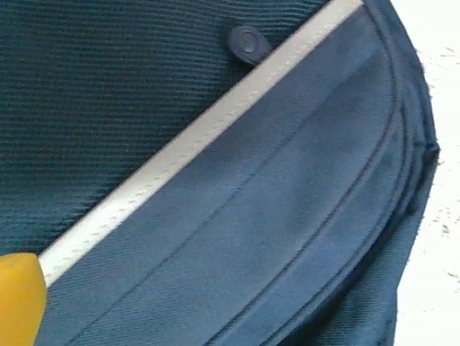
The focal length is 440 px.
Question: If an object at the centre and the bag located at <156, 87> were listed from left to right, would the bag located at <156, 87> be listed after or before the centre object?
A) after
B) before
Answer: B

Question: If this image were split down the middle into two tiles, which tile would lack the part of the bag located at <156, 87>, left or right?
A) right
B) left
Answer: A

